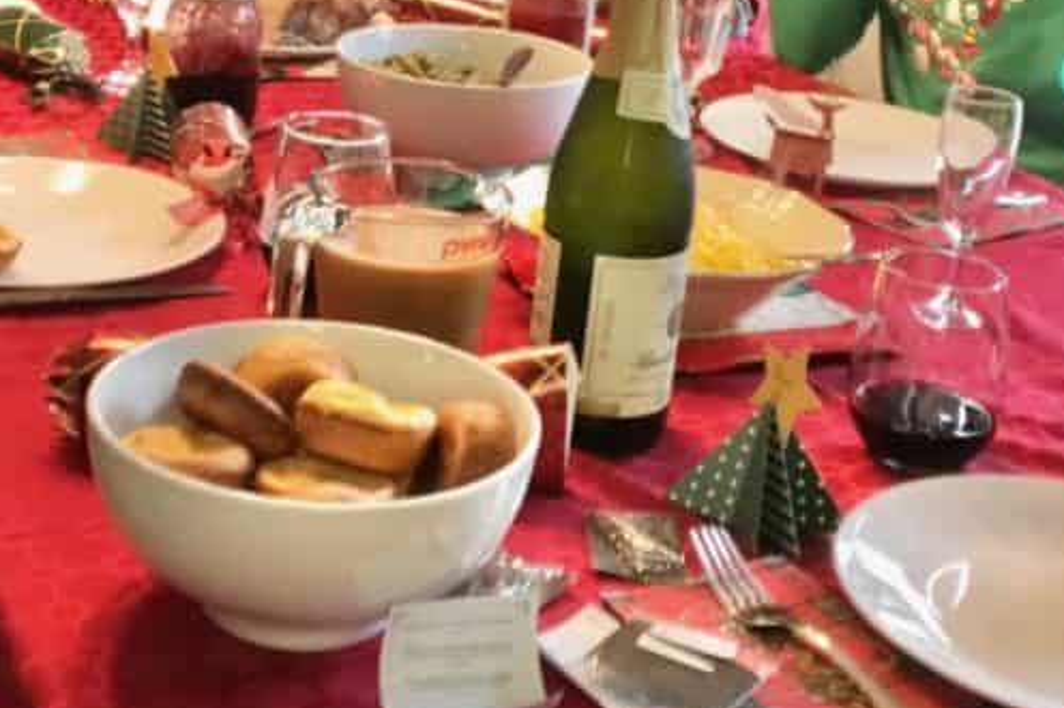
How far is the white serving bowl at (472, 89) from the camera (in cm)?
151.2
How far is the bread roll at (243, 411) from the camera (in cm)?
87.2
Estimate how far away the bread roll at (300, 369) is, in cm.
92.4
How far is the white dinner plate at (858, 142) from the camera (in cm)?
175.8
